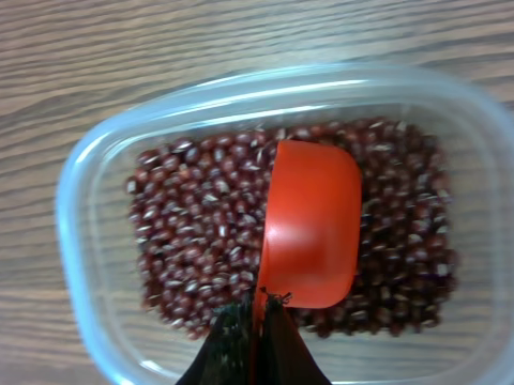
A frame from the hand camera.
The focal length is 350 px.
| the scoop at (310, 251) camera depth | 11 cm |
